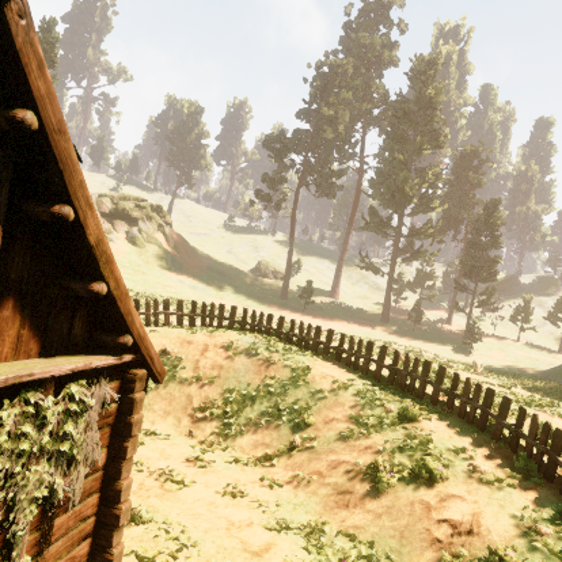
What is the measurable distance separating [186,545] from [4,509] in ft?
13.4

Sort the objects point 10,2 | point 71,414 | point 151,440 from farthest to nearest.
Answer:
point 151,440, point 71,414, point 10,2

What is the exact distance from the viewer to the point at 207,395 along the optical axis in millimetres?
15730

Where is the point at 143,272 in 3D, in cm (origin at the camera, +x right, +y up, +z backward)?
(-1375, 81, -4471)

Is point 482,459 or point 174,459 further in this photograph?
point 174,459

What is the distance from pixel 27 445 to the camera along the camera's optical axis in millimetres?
5297

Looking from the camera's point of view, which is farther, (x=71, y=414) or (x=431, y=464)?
(x=431, y=464)

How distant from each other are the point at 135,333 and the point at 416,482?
7.57 m

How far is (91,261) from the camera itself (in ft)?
19.4

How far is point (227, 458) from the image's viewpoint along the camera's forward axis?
12832mm

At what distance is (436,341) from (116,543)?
43.7 metres

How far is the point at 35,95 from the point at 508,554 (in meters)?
10.1

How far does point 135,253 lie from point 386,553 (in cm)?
4546

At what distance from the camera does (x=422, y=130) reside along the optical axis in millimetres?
51875

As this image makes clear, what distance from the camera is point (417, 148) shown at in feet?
164

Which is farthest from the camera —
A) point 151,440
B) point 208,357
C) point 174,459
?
point 208,357

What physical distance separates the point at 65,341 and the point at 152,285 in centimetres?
3559

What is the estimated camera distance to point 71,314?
641 centimetres

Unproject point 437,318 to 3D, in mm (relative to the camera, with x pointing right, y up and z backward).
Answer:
(22979, -5502, -61979)

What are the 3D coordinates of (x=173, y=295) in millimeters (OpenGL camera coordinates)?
(-9622, -1344, -39767)

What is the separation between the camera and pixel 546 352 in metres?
47.3

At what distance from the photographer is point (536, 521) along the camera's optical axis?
836cm

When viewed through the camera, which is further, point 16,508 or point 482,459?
point 482,459
